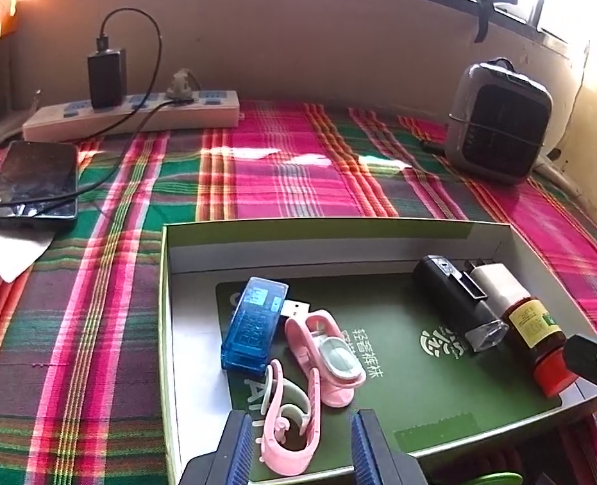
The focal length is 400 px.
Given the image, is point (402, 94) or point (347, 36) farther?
point (402, 94)

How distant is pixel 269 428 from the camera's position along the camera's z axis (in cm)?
13.6

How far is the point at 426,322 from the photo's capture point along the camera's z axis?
0.720ft

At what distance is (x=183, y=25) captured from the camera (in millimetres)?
486

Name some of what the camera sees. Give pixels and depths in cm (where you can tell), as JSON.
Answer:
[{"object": "blue USB tester", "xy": [251, 324], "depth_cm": 18.0}, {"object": "power strip", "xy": [201, 116], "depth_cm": 41.2}, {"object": "shallow box", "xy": [171, 333]}, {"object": "phone", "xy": [33, 186], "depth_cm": 25.9}]

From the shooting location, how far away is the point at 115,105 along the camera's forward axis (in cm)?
40.5

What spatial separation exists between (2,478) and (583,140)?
0.81 meters

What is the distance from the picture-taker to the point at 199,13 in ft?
1.57

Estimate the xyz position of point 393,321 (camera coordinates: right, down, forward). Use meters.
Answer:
(0.054, 0.044, 0.217)

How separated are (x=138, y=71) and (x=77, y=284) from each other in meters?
0.42

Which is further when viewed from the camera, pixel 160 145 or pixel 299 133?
pixel 299 133

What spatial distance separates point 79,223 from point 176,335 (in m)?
0.14

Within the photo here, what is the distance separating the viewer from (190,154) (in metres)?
0.36

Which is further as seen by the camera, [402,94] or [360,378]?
[402,94]

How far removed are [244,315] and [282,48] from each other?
46.1 centimetres

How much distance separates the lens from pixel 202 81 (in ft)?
1.75

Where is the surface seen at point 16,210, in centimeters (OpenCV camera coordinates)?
(-19.3, -3.2, 22.4)

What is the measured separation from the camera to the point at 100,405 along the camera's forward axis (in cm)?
15.2
